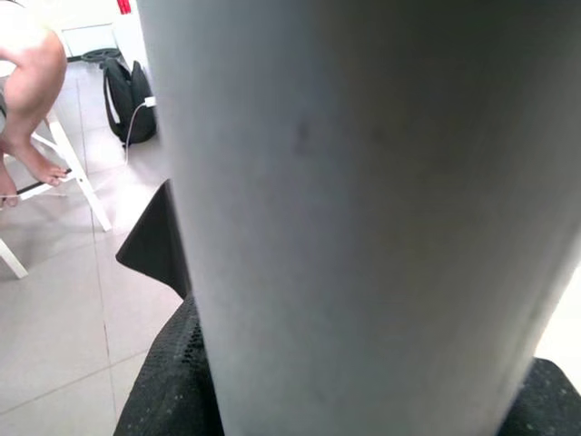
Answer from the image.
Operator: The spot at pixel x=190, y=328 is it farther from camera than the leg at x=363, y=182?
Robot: Yes
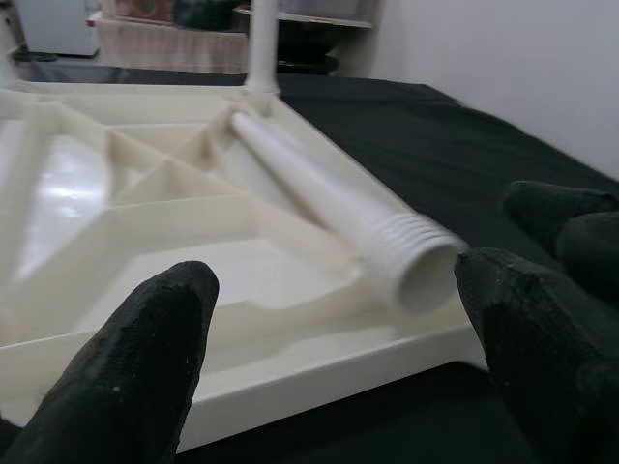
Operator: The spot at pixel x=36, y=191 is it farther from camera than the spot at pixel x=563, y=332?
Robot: Yes
